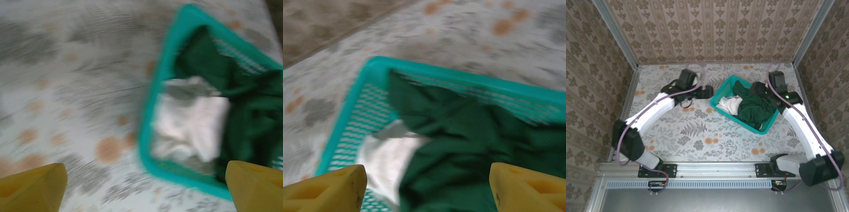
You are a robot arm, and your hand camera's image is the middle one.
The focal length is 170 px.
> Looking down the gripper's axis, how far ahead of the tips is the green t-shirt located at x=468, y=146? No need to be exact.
Approximately 107 millimeters.
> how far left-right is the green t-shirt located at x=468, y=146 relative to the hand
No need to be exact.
Right: 55 millimeters.
